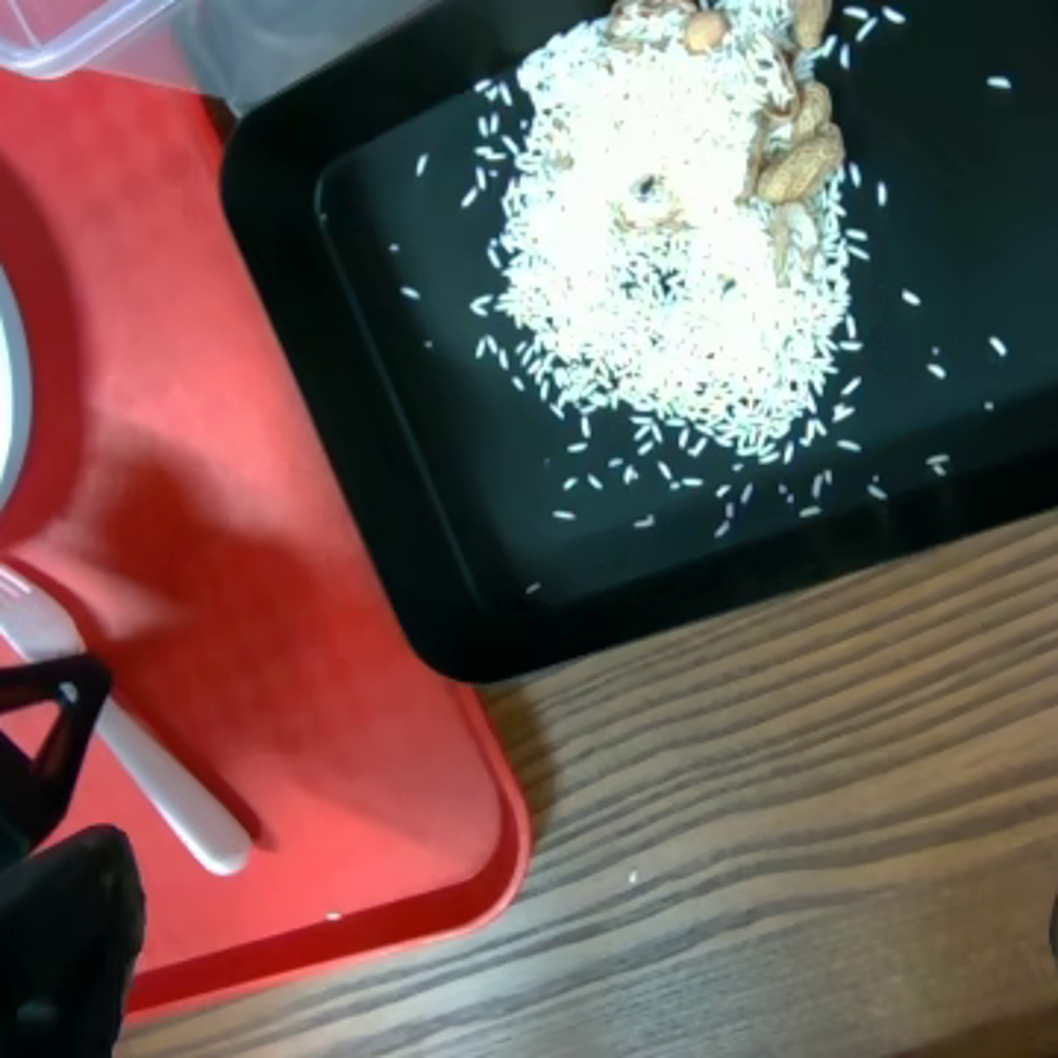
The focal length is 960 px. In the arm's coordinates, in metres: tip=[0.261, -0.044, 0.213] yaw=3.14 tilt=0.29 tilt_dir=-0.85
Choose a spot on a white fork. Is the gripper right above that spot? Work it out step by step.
White fork: at (27, 615)
Spot straight below the gripper: (735, 495)
Gap right in the image ≈ -0.276 m
Gap up in the image ≈ -0.059 m
Image right, in the arm's axes = (cos(yaw), sin(yaw)) = (cos(3.14), sin(3.14)) = (-1.000, 0.002)
Image up, in the arm's axes = (-sin(yaw), cos(yaw)) = (-0.002, -1.000)
Move = gap right × image right + gap up × image up = -0.276 × (-1.000, 0.002) + (-0.059) × (-0.002, -1.000) = (0.276, 0.058) m
Goal = tip + move = (0.261, -0.044) + (0.276, 0.058) = (0.537, 0.014) m
Length of the move = √(0.276² + 0.058²) = 0.282 m
Lined up (within 0.02 m)? 0.282 ≥ 0.02, so no
